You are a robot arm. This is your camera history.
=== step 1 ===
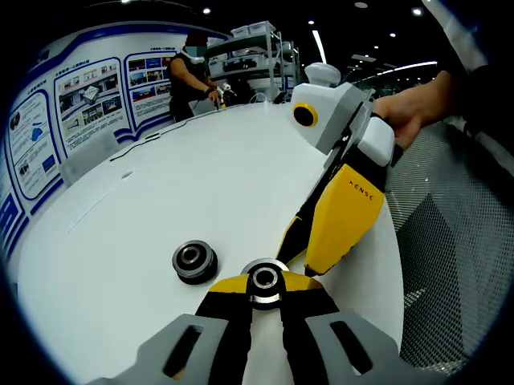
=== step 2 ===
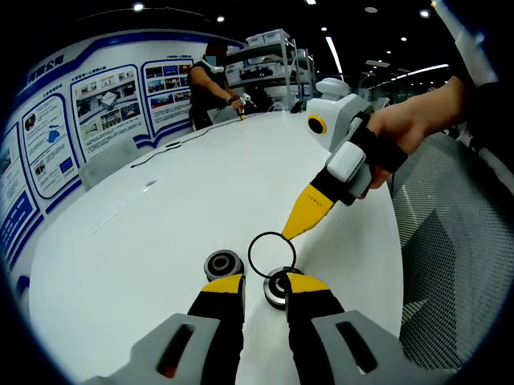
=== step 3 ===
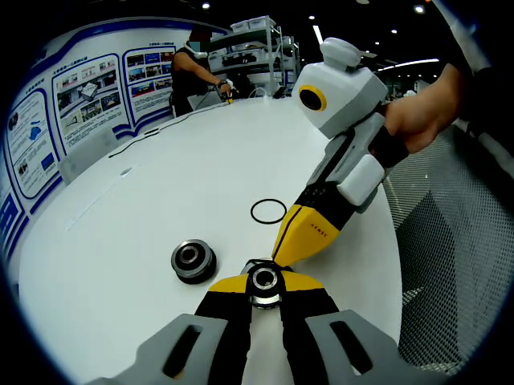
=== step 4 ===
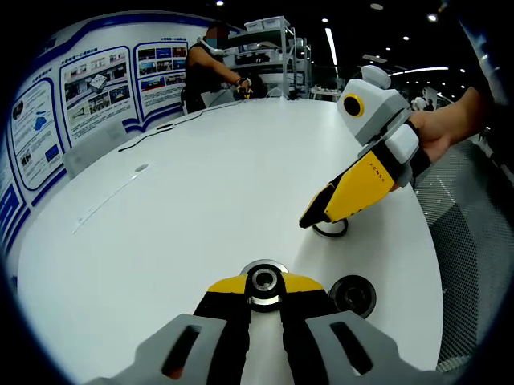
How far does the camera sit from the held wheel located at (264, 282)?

The z-distance from the camera to the held wheel located at (264, 282) is 12.4 cm.

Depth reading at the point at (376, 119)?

The range from the camera to the point at (376, 119) is 13.3 cm.

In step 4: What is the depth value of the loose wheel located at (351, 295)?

The loose wheel located at (351, 295) appears at a camera distance of 10.1 cm.

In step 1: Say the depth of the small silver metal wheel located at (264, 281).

Measured from the camera, the small silver metal wheel located at (264, 281) is 12.3 cm away.

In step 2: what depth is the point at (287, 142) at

From where the picture was taken, the point at (287, 142) is about 57.1 cm away.

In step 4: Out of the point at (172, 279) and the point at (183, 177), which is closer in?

In the depth comparison of the point at (172, 279) and the point at (183, 177), the closer one is the point at (172, 279).

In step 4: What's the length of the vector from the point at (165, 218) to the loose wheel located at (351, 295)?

Straight-line distance, the point at (165, 218) to the loose wheel located at (351, 295): 23.3 cm.

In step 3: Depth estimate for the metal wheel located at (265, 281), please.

Looking through the camera, the metal wheel located at (265, 281) is about 12.1 cm away.

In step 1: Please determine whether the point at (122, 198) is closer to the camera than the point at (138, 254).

no

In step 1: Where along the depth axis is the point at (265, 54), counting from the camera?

The distance from the camera to the point at (265, 54) comes out to 188.4 cm.

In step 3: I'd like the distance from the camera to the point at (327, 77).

The depth at the point at (327, 77) is 9.8 cm.

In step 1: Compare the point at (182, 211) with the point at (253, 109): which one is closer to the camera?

Out of the point at (182, 211) and the point at (253, 109), closest to the camera is the point at (182, 211).

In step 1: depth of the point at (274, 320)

The distance from the camera to the point at (274, 320) comes out to 10.7 cm.

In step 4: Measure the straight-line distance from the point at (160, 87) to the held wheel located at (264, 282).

Measured point to point, the point at (160, 87) and the held wheel located at (264, 282) are 260.0 cm apart.

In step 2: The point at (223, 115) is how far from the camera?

Along the camera's viewing axis, the point at (223, 115) is 145.5 cm out.

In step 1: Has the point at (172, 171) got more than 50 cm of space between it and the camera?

no

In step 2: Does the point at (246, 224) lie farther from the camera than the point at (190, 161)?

no

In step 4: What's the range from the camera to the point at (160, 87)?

The depth at the point at (160, 87) is 167.1 cm.

